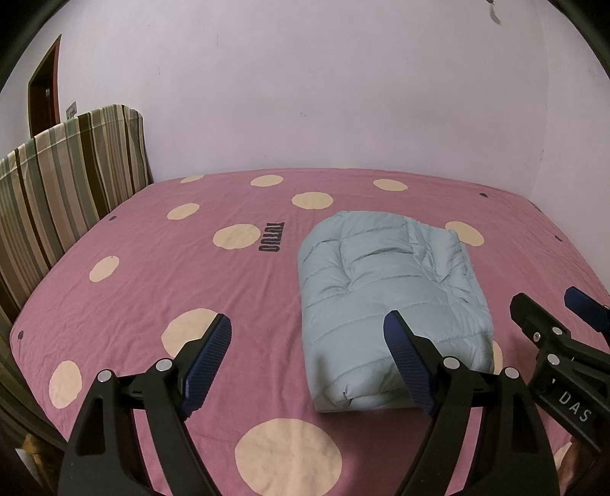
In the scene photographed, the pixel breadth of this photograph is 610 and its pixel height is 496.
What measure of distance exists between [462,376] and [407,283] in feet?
0.643

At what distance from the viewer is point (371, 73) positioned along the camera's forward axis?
0.588 meters

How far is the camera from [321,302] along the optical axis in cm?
26.4

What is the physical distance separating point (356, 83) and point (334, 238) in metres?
0.640

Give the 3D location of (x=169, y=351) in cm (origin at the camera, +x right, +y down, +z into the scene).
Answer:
(-18.9, 12.7, 26.1)

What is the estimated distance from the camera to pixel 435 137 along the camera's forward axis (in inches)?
26.77

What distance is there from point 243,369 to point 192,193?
66.9cm

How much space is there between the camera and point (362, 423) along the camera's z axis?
0.193m

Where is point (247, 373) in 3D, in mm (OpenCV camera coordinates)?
(-72, 135, 246)

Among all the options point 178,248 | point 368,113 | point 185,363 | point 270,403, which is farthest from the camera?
point 368,113

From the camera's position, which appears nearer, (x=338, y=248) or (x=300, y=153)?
(x=338, y=248)

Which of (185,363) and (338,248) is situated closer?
(185,363)

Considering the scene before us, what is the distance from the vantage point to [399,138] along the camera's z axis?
716mm

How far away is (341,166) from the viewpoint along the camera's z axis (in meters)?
0.821

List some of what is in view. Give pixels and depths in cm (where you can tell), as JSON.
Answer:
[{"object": "light blue puffer jacket", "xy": [384, 290], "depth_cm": 24.7}, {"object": "striped headboard", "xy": [57, 183]}, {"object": "pink sheet", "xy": [152, 290], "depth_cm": 35.7}]

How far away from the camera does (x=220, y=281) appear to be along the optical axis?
1.234 feet

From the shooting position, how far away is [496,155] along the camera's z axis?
647 mm

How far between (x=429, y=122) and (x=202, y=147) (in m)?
0.887
